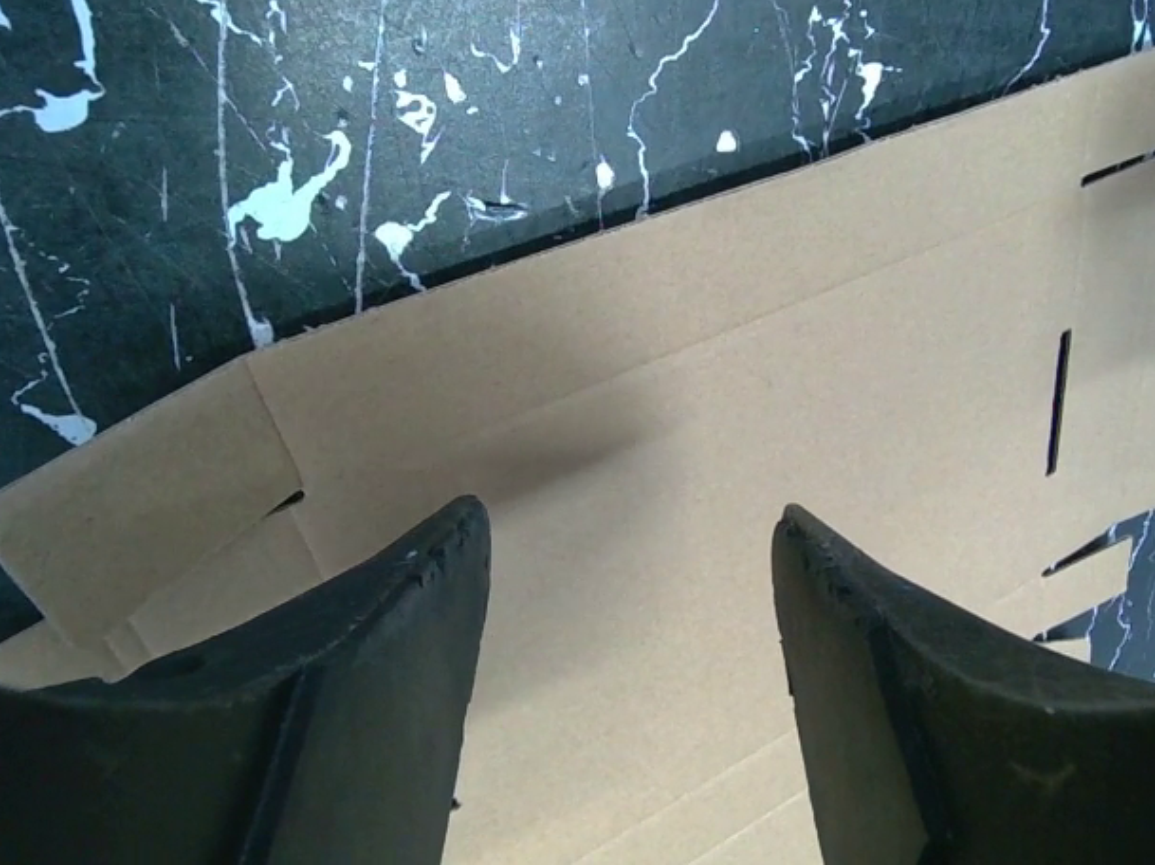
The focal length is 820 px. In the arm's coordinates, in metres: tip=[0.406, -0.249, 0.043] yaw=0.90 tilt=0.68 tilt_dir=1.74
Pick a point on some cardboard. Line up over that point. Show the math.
Cardboard: at (780, 348)
Spot straight below the gripper: (574, 467)
Error right in the picture ~ 0.049 m
Error up in the picture ~ 0.019 m
Picture right, in the arm's axes = (cos(yaw), sin(yaw)) = (cos(0.90), sin(0.90)) = (0.622, 0.783)
Picture up, in the arm's axes = (-sin(yaw), cos(yaw)) = (-0.783, 0.622)
Move = error right * picture right + error up * picture up = 0.049 * (0.622, 0.783) + 0.019 * (-0.783, 0.622) = (0.016, 0.050) m
Goal = tip + move = (0.406, -0.249) + (0.016, 0.050) = (0.422, -0.199) m
Length of the move = sqrt(0.016**2 + 0.050**2) = 0.052 m
Lined up to begin with (within 0.02 m)? 0.052 >= 0.02, so no
